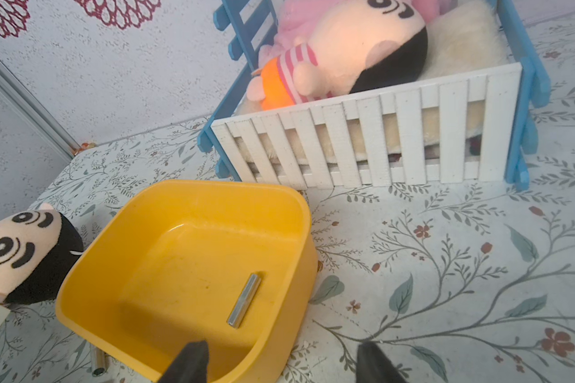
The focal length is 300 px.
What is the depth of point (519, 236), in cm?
23.4
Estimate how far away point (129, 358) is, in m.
0.213
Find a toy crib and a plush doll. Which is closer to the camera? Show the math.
Toy crib: at (506, 86), depth ≈ 21.5 cm
Plush doll: at (362, 51), depth ≈ 27.0 cm
Depths: 21.5 < 27.0
Closer to the camera: toy crib
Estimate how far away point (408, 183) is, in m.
0.304
